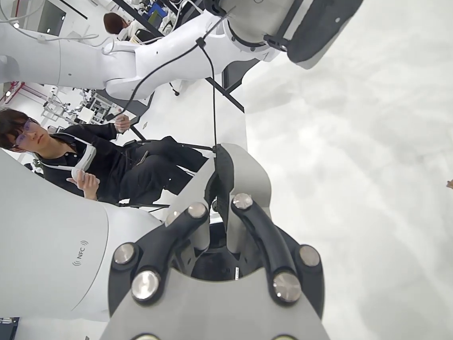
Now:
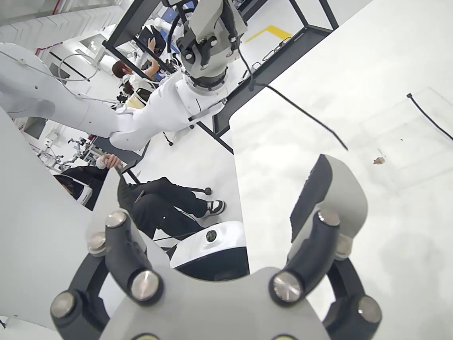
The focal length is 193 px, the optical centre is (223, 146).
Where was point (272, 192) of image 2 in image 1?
[291, 192]
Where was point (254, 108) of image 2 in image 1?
[274, 68]
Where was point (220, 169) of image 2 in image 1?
[229, 126]
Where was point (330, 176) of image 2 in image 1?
moved
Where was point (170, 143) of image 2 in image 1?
[176, 93]
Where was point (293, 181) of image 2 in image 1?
[321, 184]
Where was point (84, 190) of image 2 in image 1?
[87, 149]
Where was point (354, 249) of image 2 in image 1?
[396, 301]
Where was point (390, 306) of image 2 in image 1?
out of view
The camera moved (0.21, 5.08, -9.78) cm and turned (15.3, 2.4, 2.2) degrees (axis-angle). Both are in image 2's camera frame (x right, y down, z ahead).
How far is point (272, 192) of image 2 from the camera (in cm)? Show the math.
Same point in image 1: (291, 192)
Lens distortion: small
With the camera's turn undone = (291, 192) rotated by (-15.3, -2.4, -2.2) degrees = (292, 248)
Disparity in y = 248 - 192 = 56 px
Pixels from centre = 248 - 146 = 102 px
Depth = (focal length · move down - pixels from centre · move ahead) / disparity = (193 · 5.08 - 102 · (-9.78)) / 56 = (980.44 - (-997.56)) / 56 = 1978 / 56 = 35.3 cm
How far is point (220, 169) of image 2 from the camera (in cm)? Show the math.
Same point in image 1: (229, 126)
Lens distortion: small
With the camera's turn undone = (229, 126) rotated by (-15.3, -2.4, -2.2) degrees = (221, 178)
Disparity in y = 178 - 169 = 9 px, too small to triangulate
Depth ≈ 165.5 cm
